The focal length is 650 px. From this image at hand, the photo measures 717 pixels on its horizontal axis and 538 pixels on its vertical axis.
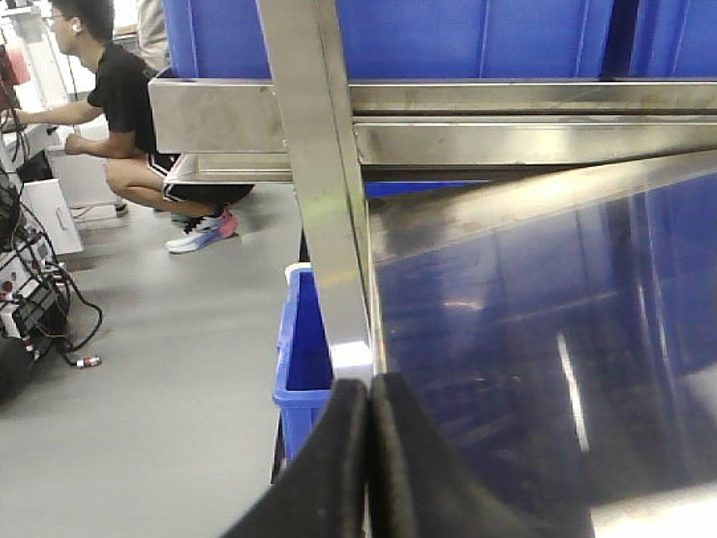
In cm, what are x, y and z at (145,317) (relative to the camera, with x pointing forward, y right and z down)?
(218.9, -70.1, 15.9)

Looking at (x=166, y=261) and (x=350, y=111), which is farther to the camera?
(x=166, y=261)

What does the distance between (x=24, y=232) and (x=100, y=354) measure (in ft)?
1.434

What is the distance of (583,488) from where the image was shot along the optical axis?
29.3 cm

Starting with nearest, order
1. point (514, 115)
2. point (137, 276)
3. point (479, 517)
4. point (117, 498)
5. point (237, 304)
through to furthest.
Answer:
1. point (479, 517)
2. point (514, 115)
3. point (117, 498)
4. point (237, 304)
5. point (137, 276)

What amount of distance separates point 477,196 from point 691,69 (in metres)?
0.270

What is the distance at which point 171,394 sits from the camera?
180.1 centimetres

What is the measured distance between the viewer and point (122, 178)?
2.518 m

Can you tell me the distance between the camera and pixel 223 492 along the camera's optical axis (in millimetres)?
1467

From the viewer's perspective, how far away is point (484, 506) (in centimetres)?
7.7

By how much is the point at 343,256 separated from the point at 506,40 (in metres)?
0.274

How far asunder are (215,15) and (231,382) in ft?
4.262

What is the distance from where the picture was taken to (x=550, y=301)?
1.402 ft

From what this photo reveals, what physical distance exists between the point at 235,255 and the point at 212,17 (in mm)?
1899

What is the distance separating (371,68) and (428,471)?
630 millimetres

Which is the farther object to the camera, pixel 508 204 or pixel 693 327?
pixel 508 204

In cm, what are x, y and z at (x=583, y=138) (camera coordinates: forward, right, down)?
(61.8, 21.3, -12.4)

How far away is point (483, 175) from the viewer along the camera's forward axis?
0.632m

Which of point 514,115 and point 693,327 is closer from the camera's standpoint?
point 693,327

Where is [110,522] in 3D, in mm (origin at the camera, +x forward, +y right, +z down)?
(1435, -528, 541)

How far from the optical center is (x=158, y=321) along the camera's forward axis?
2.159 meters

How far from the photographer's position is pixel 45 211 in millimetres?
2465

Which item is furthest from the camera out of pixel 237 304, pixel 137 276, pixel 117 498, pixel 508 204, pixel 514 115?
pixel 137 276
